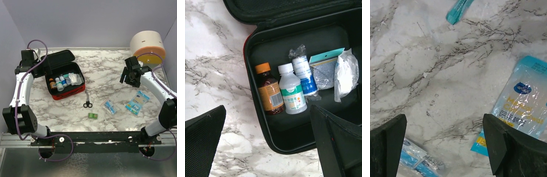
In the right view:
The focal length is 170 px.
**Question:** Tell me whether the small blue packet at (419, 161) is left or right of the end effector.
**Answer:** Left.

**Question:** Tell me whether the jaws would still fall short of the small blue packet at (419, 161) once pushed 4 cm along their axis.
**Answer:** no

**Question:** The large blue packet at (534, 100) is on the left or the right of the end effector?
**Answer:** Pretty sure it's right.

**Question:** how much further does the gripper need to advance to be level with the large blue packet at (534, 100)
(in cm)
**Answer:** Approximately 7 cm.

